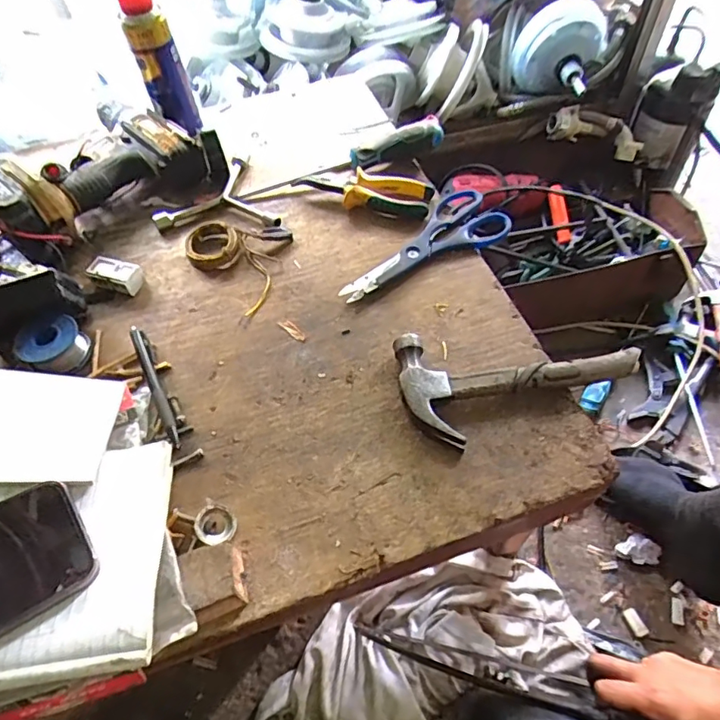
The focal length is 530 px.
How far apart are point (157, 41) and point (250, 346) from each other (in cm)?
36.7

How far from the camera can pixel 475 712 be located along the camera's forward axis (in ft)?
1.622

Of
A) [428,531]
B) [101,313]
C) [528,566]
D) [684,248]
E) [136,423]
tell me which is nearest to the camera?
[428,531]

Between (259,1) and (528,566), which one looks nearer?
(528,566)

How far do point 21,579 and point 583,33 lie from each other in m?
1.043

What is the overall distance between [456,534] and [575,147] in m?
0.792

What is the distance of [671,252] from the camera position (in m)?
0.808

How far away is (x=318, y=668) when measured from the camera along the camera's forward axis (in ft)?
1.978

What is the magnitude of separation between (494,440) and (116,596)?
0.292 metres

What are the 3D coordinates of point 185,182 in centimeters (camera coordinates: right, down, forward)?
(-20.0, -20.2, 62.0)

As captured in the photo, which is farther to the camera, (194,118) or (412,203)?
(194,118)

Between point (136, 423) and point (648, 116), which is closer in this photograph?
point (136, 423)

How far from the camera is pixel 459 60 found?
0.832m

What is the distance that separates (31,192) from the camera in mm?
529

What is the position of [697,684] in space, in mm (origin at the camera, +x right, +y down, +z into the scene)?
(291, 281, 440)

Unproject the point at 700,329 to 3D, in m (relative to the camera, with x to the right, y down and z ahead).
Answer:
(0.550, -0.048, 0.842)

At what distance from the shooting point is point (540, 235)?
0.860m

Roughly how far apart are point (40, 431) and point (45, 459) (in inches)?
1.09

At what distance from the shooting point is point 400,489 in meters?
0.412

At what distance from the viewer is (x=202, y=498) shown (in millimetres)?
418

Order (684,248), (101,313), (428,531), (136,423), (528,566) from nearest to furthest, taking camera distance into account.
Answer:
(428,531) < (136,423) < (101,313) < (528,566) < (684,248)

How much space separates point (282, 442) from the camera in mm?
440

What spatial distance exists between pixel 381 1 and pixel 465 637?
934mm
